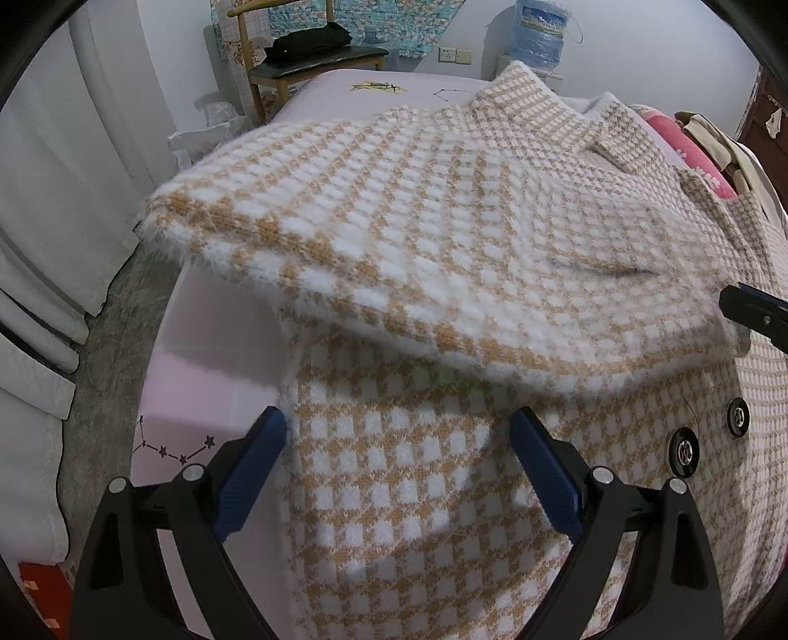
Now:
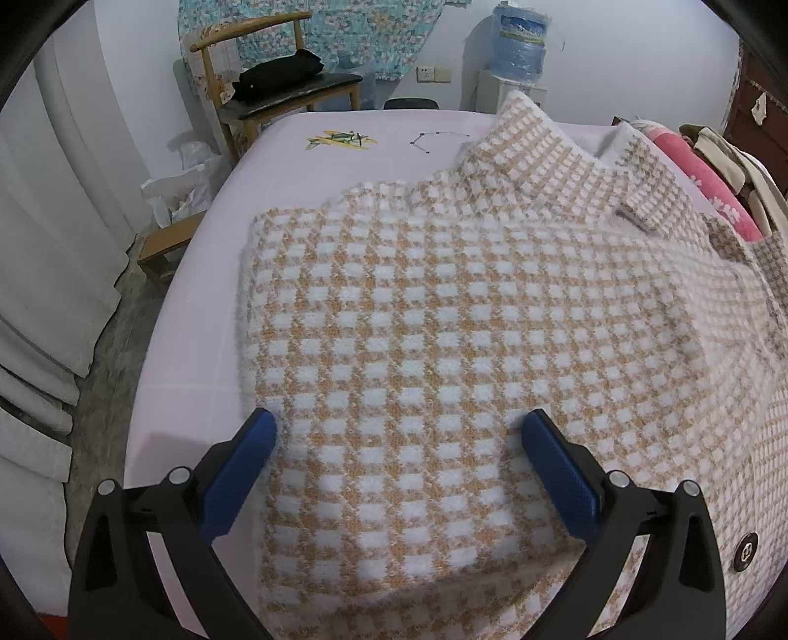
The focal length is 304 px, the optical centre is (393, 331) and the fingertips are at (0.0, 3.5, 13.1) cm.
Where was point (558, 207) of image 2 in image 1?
[541, 133]
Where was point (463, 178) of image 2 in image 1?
[471, 109]
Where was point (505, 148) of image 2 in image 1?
[503, 94]
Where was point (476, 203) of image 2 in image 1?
[479, 123]
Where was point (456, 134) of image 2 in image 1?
[470, 92]
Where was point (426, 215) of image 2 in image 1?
[445, 123]
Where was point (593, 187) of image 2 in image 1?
[572, 128]
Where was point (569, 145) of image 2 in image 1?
[556, 101]
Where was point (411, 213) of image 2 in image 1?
[435, 123]
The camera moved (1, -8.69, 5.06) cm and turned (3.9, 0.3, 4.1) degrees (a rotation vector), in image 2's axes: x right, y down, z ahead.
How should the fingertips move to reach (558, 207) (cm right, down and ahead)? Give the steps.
Same point in image 1: (541, 133)
Lens distortion: too large to triangulate
Estimated depth ≈ 15.9 cm
Right of the camera ≈ 10.4 cm
Down from the camera ≈ -7.8 cm
From the fingertips = (right, down, depth) - fingertips = (10.4, -7.8, 15.9) - (0.0, 3.5, 13.1) = (10.4, -11.3, 2.8) cm
Between the fingers? no
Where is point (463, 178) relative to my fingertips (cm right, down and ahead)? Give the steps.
Same point in image 1: (471, 109)
Lens distortion: too large to triangulate
Estimated depth ≈ 16.6 cm
Right of the camera ≈ 4.3 cm
Down from the camera ≈ -9.3 cm
From the fingertips = (right, down, depth) - fingertips = (4.3, -9.3, 16.6) - (0.0, 3.5, 13.1) = (4.3, -12.8, 3.5) cm
Between the fingers? no
